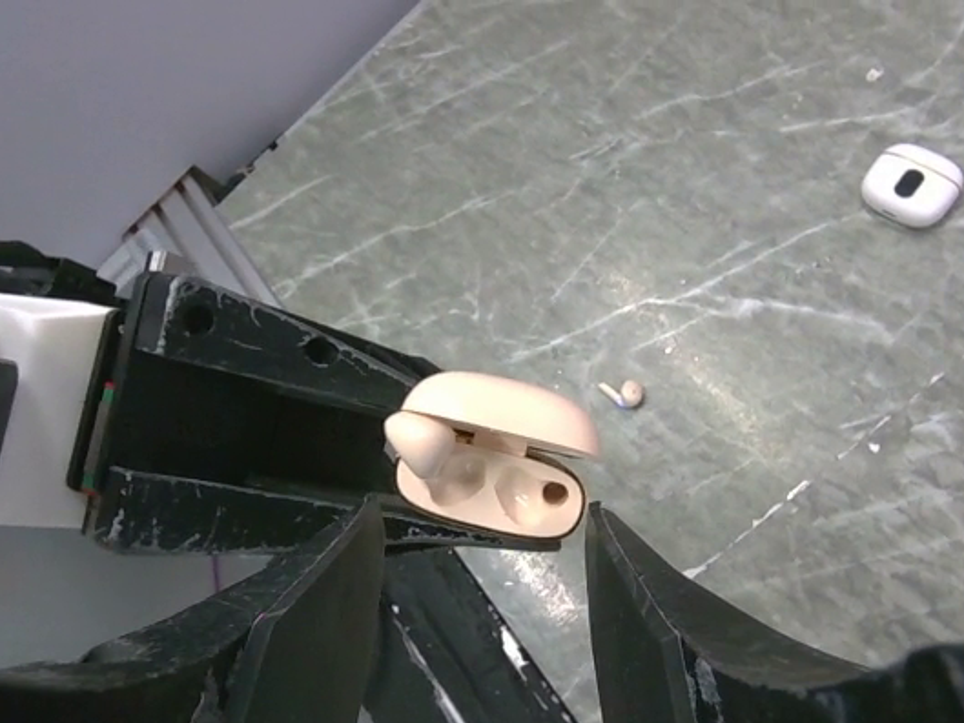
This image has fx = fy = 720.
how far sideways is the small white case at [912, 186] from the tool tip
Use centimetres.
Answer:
right by 25.5 centimetres
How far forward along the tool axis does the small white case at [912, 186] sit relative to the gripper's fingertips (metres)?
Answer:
0.321 metres
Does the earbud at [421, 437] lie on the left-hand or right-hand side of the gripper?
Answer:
left
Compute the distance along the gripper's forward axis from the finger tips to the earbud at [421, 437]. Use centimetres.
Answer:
3.3 centimetres
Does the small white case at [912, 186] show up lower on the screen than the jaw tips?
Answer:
no
